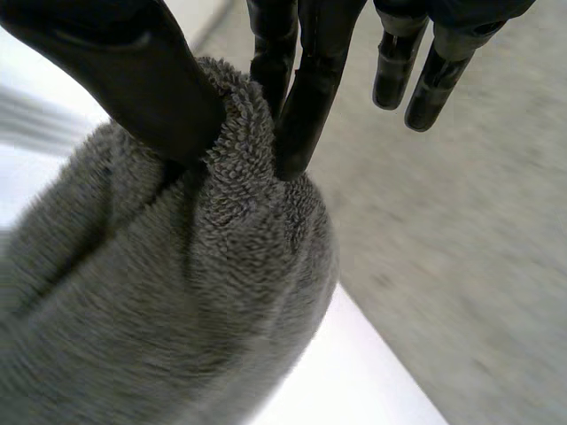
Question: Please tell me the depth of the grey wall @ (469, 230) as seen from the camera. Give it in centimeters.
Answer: about 60.0 cm

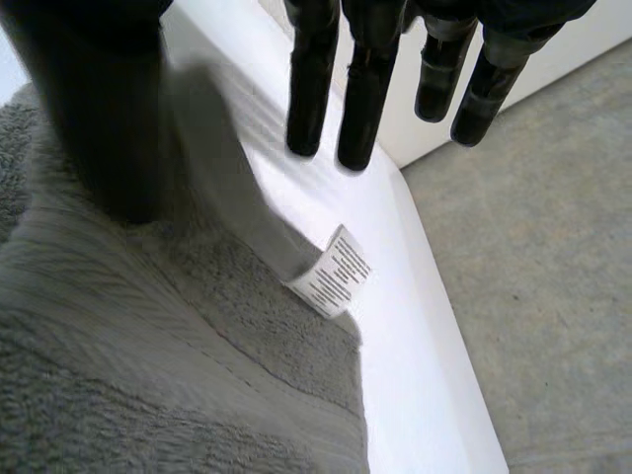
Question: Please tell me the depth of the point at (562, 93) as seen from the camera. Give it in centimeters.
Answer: about 71.0 cm

